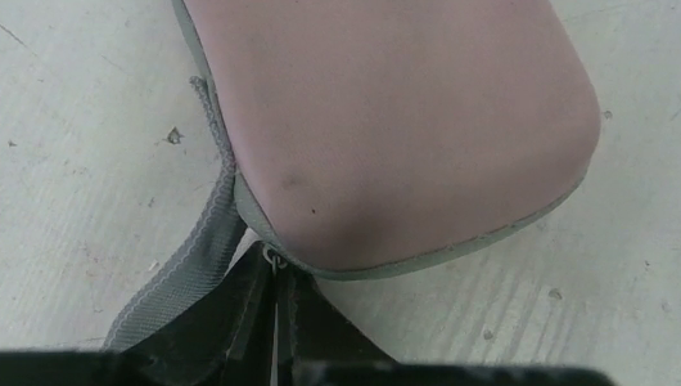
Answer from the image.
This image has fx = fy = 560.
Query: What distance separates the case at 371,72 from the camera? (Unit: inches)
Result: 4.5
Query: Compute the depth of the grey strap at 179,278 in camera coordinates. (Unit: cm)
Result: 14.7
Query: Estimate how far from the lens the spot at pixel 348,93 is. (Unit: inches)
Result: 4.4
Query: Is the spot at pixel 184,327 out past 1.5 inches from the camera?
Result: yes
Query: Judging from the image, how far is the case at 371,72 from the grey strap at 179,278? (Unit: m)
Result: 0.077
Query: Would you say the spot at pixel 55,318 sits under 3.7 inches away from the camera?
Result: no
